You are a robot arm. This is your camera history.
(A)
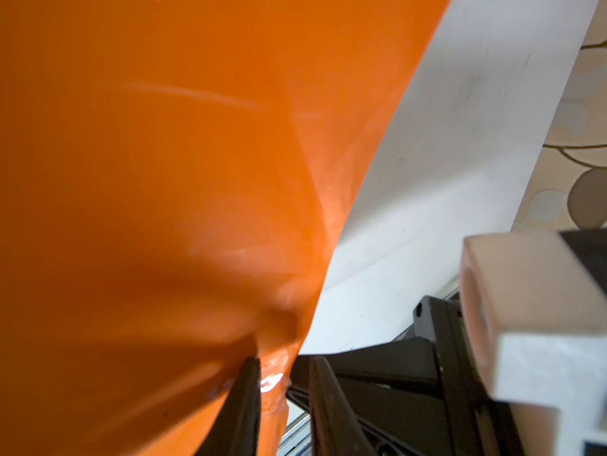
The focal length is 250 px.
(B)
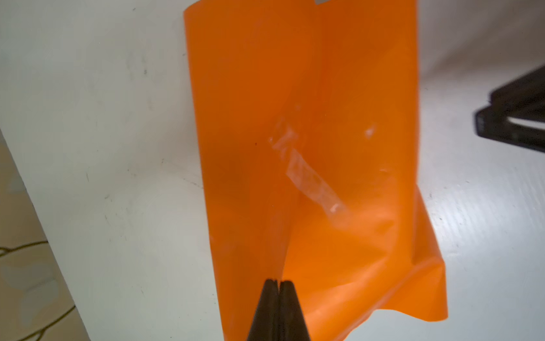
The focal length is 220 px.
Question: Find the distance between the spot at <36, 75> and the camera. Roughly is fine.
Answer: 36 centimeters

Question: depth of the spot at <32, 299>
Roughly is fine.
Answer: 39 centimeters

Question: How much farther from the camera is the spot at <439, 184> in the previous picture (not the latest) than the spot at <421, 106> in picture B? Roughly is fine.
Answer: 8 centimeters

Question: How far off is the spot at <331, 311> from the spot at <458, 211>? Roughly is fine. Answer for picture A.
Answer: 21 centimeters

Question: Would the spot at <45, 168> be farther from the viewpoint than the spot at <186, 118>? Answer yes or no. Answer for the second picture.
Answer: yes

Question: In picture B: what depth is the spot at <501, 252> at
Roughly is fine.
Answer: 19 centimeters

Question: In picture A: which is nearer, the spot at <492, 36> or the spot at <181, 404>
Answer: the spot at <181, 404>

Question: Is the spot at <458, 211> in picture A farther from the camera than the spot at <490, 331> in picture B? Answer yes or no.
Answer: yes

